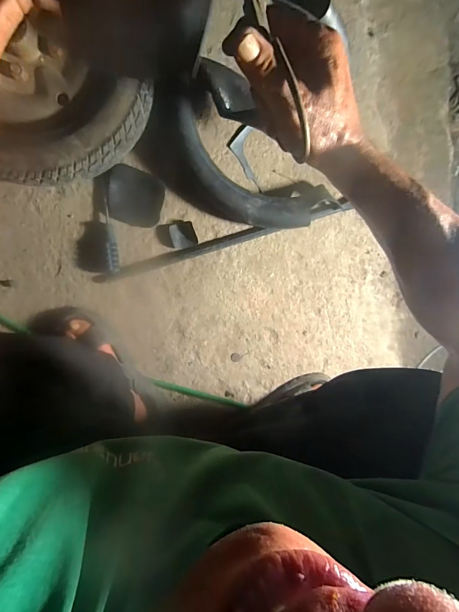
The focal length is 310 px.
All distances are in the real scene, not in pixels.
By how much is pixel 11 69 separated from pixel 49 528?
2.203ft

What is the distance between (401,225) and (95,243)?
54.8 cm

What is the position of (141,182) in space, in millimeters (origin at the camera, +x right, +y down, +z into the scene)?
(-172, -243, 612)

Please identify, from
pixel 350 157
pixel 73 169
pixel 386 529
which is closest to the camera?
pixel 386 529

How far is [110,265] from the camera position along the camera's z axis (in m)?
0.604

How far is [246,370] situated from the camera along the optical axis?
2.254 feet

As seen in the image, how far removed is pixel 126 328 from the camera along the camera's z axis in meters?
0.647

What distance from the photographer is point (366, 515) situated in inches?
8.86

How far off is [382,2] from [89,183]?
0.684 m

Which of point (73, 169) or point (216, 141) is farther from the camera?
point (216, 141)

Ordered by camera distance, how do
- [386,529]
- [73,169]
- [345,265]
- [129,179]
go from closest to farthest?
1. [386,529]
2. [73,169]
3. [129,179]
4. [345,265]

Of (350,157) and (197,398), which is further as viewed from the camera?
(197,398)

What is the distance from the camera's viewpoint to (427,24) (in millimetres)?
626

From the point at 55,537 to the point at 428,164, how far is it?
835 millimetres

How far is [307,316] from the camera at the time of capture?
67.9 centimetres

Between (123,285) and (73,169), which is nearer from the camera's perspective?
(73,169)

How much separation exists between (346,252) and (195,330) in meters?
0.360

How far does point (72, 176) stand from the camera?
21.72 inches

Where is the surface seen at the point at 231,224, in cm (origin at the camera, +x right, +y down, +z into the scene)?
(0.4, -16.8, 64.1)

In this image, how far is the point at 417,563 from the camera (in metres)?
0.187

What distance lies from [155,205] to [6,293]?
13.75 inches

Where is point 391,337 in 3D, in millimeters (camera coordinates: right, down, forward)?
(363, 70, 697)

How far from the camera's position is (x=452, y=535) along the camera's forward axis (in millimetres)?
191
